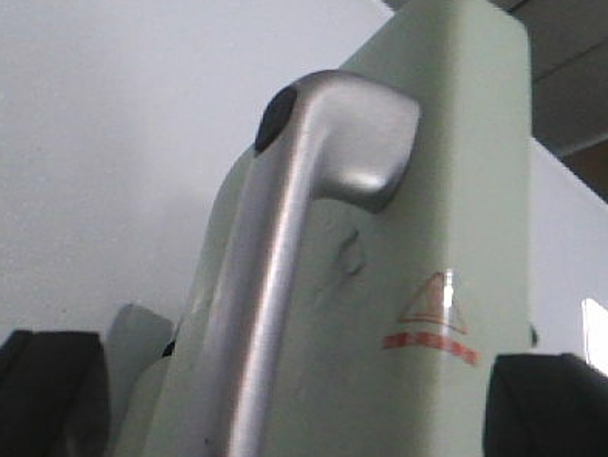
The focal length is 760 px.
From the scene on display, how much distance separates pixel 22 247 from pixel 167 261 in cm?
8.0

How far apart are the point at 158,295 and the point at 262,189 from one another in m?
0.239

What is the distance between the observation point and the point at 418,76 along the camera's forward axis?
0.224m

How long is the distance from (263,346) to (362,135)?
6.5 cm

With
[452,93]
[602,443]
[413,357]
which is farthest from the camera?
[452,93]

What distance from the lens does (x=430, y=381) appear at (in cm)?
16.5

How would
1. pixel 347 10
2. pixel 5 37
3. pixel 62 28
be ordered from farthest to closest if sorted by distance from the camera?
1. pixel 347 10
2. pixel 62 28
3. pixel 5 37

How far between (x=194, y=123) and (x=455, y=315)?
12.31 inches

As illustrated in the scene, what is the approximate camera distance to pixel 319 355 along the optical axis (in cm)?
19.7

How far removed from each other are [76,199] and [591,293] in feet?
1.761

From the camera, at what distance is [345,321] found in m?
0.193

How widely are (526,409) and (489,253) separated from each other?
0.312 feet

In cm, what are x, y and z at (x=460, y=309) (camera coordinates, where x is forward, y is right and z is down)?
(17.3, 3.6, 1.8)

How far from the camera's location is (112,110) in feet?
1.373

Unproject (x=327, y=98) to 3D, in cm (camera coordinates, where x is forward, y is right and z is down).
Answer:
(19.3, 0.6, -3.3)

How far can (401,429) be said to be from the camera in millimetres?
162

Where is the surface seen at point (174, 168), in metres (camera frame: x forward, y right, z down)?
(0.436, -0.075, -0.035)

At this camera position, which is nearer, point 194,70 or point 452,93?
point 452,93

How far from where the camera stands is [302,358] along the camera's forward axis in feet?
0.665

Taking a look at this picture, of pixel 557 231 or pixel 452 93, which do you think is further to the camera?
pixel 557 231

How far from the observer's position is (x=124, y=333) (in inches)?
15.08

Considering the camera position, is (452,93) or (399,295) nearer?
(399,295)

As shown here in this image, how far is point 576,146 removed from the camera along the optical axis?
1213 mm
